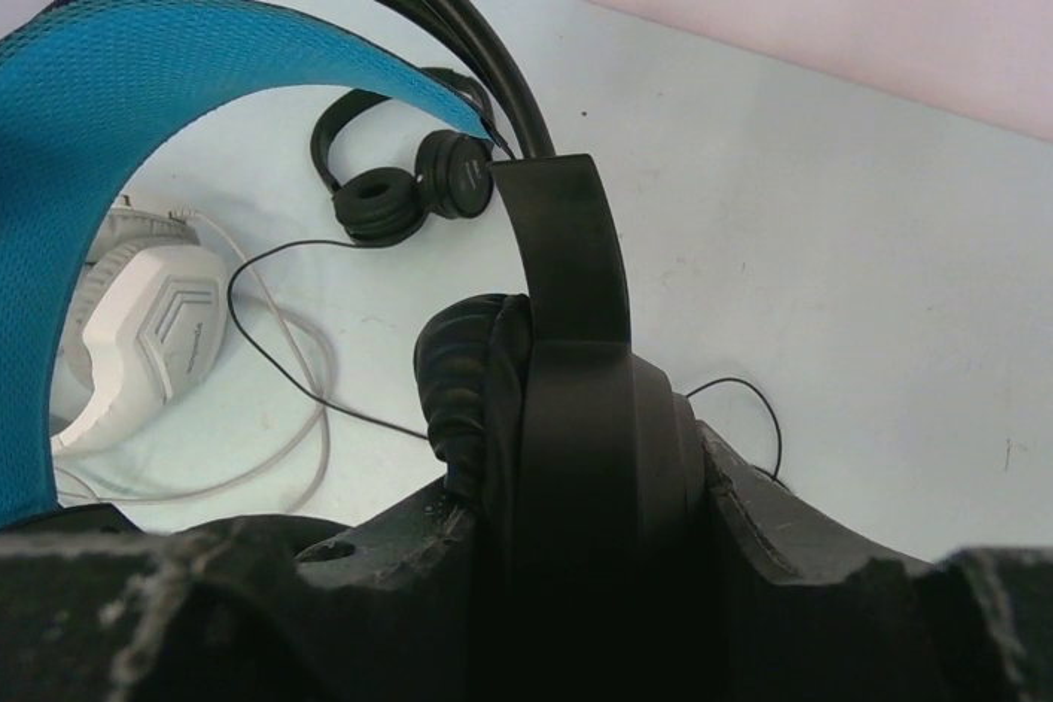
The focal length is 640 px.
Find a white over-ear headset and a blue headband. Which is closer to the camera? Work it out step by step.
White over-ear headset: pixel (146, 319), depth ≈ 40.3 cm
Blue headband: pixel (97, 81), depth ≈ 13.7 cm
Comparison: 13.7 < 40.3
Answer: blue headband
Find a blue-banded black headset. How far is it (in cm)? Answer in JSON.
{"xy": [562, 425], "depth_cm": 10.3}
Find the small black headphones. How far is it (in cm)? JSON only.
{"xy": [387, 200], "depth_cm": 49.0}
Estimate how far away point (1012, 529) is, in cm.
44.9
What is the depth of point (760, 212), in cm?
55.0
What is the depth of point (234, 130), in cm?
57.3
